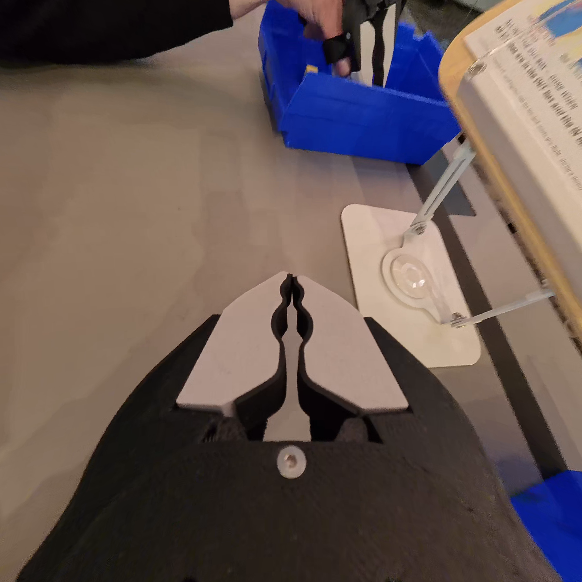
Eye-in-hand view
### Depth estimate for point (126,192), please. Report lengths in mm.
About 259 millimetres

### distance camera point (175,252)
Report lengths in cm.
About 25.0 centimetres

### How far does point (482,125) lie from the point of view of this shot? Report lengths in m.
About 0.186 metres

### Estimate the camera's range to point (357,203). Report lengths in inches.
About 14.1 inches

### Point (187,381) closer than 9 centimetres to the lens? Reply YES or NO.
YES

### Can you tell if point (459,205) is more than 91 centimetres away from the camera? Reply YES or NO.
NO

